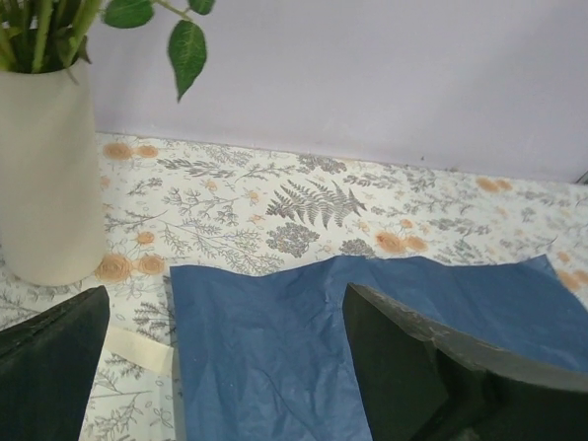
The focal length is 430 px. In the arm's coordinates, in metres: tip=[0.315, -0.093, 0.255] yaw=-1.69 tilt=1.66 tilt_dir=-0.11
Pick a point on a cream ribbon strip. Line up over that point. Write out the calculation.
Cream ribbon strip: pixel (131, 345)
Where the gripper would land: below the picture
Error right in the picture ≈ -0.043 m
Error up in the picture ≈ 0.113 m
Picture right, in the arm's axes = (cos(yaw), sin(yaw)) = (cos(-1.69), sin(-1.69)) = (-0.119, -0.993)
Picture up, in the arm's axes = (-sin(yaw), cos(yaw)) = (0.993, -0.119)
Move = error right * picture right + error up * picture up = -0.043 * (-0.119, -0.993) + 0.113 * (0.993, -0.119) = (0.117, 0.029) m
Goal = tip + move = (0.315, -0.093) + (0.117, 0.029) = (0.432, -0.064) m
Length of the move = sqrt(0.117^2 + 0.029^2) = 0.121 m
Lined up already (within 0.02 m)? 0.121 >= 0.02, so no
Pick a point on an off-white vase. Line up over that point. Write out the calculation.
Off-white vase: pixel (36, 106)
Where the gripper would land: below the picture
Error right in the picture ≈ -0.121 m
Error up in the picture ≈ 0.170 m
Picture right, in the arm's axes = (cos(yaw), sin(yaw)) = (cos(-1.69), sin(-1.69)) = (-0.119, -0.993)
Picture up, in the arm's axes = (-sin(yaw), cos(yaw)) = (0.993, -0.119)
Move = error right * picture right + error up * picture up = -0.121 * (-0.119, -0.993) + 0.170 * (0.993, -0.119) = (0.183, 0.100) m
Goal = tip + move = (0.315, -0.093) + (0.183, 0.100) = (0.498, 0.007) m
Length of the move = sqrt(0.183^2 + 0.100^2) = 0.209 m
Lined up already (within 0.02 m)? 0.209 >= 0.02, so no
